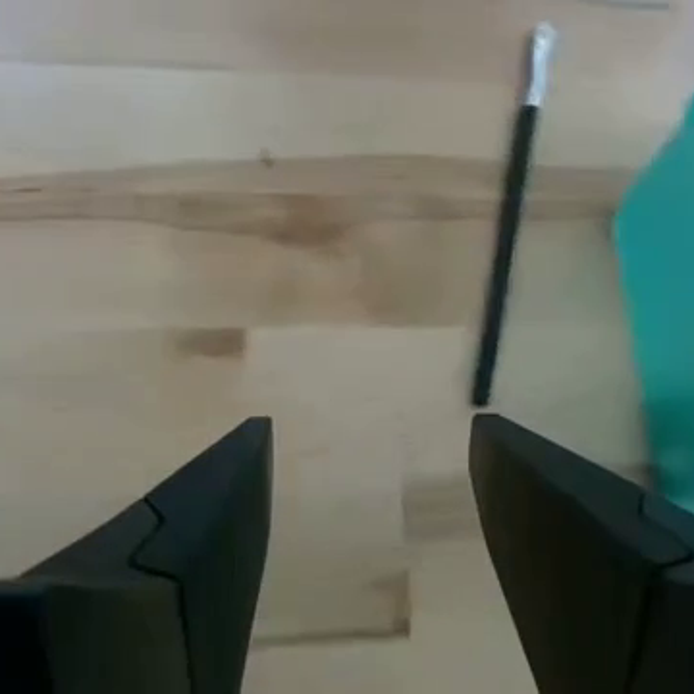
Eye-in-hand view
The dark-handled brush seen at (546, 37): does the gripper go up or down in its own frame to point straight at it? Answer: up
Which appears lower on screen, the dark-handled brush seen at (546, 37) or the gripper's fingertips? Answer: the gripper's fingertips
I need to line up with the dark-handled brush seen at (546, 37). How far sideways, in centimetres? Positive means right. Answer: 6.9
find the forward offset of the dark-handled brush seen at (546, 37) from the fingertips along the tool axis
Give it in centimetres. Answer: 15.5
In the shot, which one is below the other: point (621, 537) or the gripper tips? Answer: point (621, 537)
